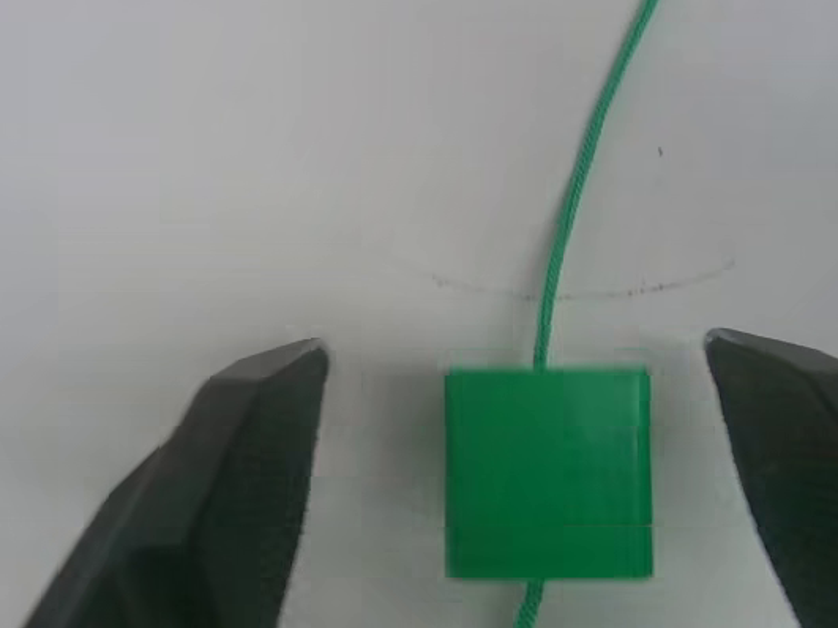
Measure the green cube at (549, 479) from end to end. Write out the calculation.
Real size ≈ 2.7 cm
Endpoints: (548, 370), (550, 579)
Size in pixels = √((550 − 548)² + (579 − 370)²) = 209 px
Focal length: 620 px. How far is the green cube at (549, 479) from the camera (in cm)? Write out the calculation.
Depth = focal length × real size / size in pixels = 620 × 2.7 / 209 = 8.0 cm
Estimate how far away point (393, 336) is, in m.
0.108
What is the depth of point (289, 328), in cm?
10.9
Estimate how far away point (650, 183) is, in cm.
11.0
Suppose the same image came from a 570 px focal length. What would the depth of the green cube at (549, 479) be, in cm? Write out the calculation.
Depth = focal length × real size / size in pixels = 570 × 2.7 / 209 = 7.4 cm
